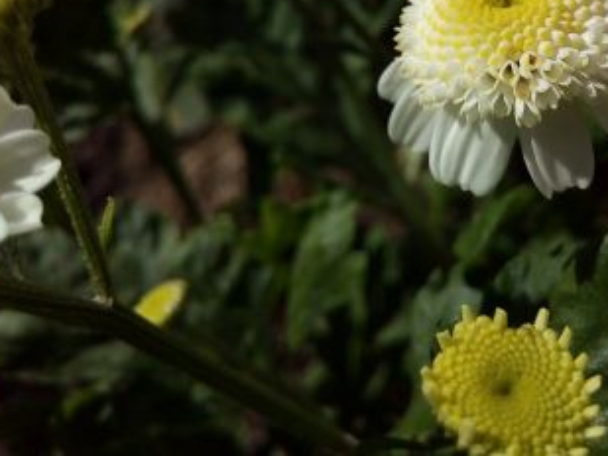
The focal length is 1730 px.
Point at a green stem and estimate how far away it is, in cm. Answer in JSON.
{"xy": [67, 171], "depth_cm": 10.6}
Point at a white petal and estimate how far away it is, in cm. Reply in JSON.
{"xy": [557, 152], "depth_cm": 10.8}
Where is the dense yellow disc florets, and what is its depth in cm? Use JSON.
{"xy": [518, 30], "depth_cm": 10.8}
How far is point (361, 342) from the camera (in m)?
0.147
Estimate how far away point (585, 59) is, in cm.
10.5
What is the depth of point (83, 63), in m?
0.159
